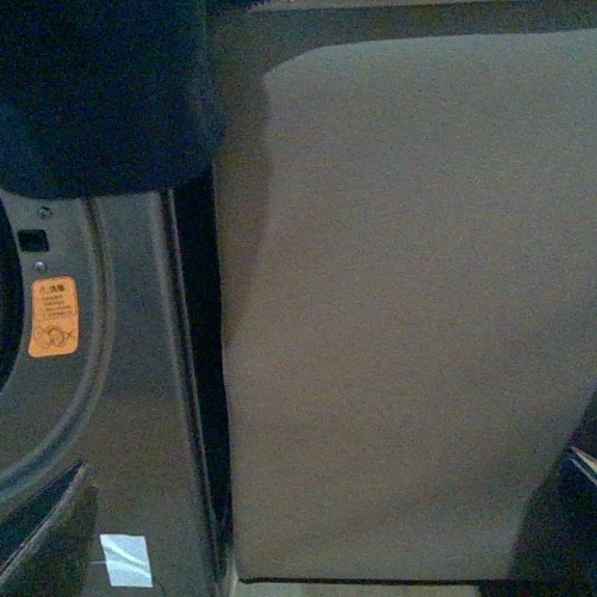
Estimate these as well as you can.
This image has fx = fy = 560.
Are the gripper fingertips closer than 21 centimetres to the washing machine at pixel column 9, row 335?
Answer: no
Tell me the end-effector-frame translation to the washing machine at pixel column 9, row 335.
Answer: left by 20.5 centimetres, down by 13.5 centimetres, forward by 28.8 centimetres
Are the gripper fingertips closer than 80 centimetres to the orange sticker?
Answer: yes
